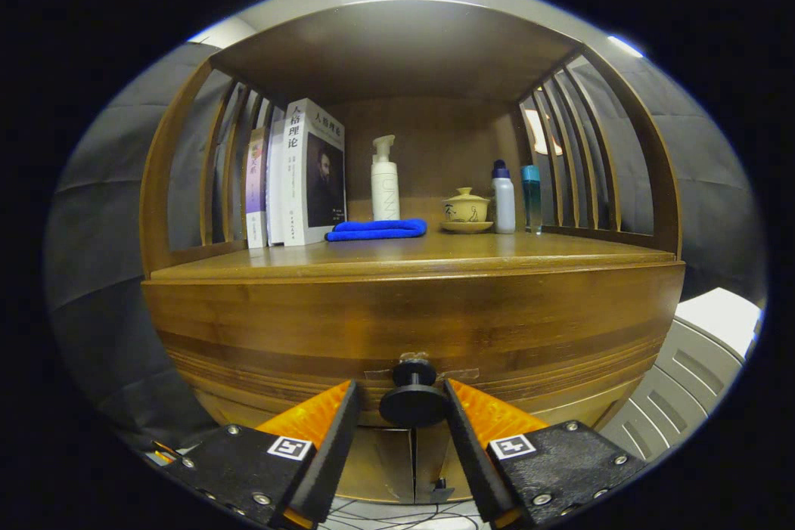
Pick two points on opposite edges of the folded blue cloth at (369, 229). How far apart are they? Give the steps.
Physical size ≈ 13.7 cm
Endpoints: (330, 232), (427, 227)
Apparent size = √((427 − 330)² + (232 − 227)²) = 97 px
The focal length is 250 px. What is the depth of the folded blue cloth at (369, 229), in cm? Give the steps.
Distance from the camera = focal length × physical size ÷ apparent size = 250 × 13.7 ÷ 97 = 35.3 cm
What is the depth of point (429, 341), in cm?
13.7
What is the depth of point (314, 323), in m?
0.14
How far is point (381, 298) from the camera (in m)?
0.14
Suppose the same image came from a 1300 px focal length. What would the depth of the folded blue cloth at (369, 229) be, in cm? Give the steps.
Distance from the camera = focal length × physical size ÷ apparent size = 1300 × 13.7 ÷ 97 = 183.6 cm
